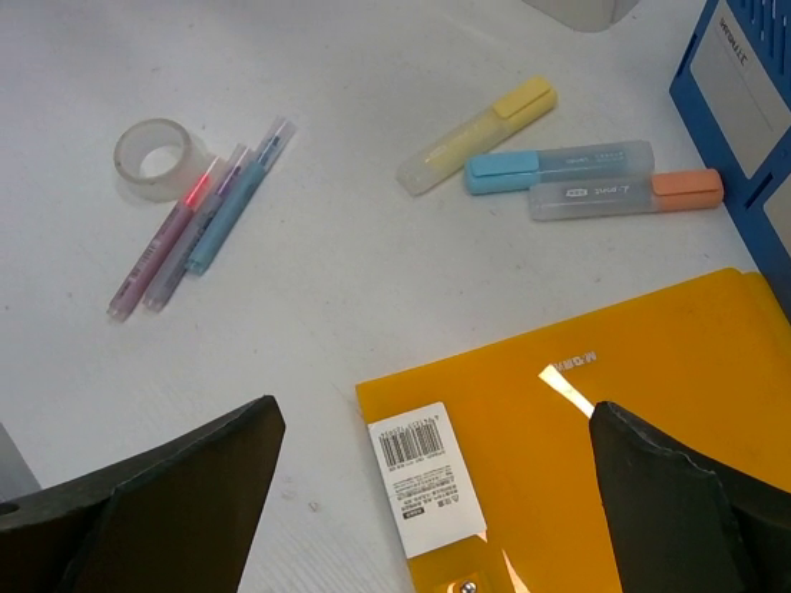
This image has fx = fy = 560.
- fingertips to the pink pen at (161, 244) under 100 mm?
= no
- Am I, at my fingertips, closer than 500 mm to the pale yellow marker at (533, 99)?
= yes
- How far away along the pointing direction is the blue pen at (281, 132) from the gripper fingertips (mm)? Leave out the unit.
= 268
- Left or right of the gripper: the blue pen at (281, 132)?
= left
